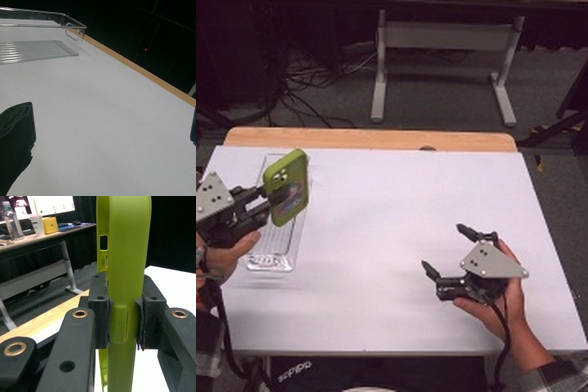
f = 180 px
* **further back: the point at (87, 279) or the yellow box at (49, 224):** point at (87, 279)
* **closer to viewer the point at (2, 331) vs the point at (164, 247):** point at (164, 247)
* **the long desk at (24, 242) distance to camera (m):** 1.14
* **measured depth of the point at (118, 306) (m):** 0.08
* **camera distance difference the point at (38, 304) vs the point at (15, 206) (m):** 0.45
